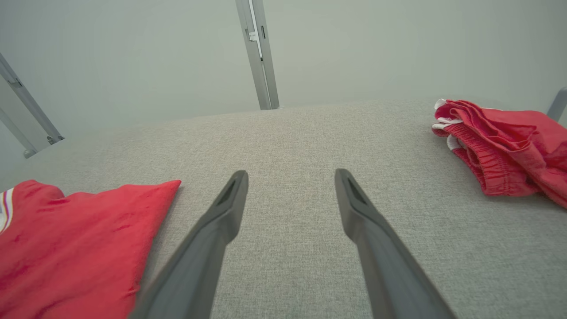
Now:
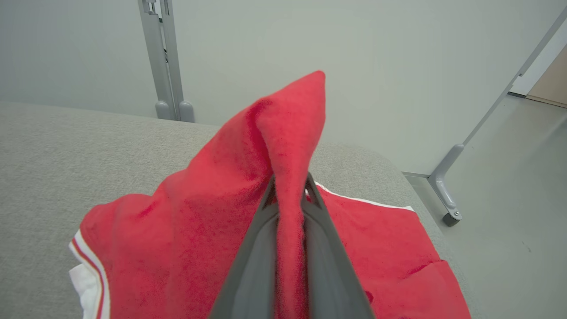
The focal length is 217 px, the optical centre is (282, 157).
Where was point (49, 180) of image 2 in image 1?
[238, 146]
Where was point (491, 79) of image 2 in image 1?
out of view
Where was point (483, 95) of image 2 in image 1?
out of view
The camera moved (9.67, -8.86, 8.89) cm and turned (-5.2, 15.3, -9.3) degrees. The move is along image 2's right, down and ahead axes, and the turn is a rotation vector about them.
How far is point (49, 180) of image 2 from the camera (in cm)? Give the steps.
In image 1: (238, 146)
Lens distortion: too large to triangulate
Depth ≈ 21.8 cm
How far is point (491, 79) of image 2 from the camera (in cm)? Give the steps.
In image 1: out of view, so can't triangulate
Depth ≈ 56.9 cm
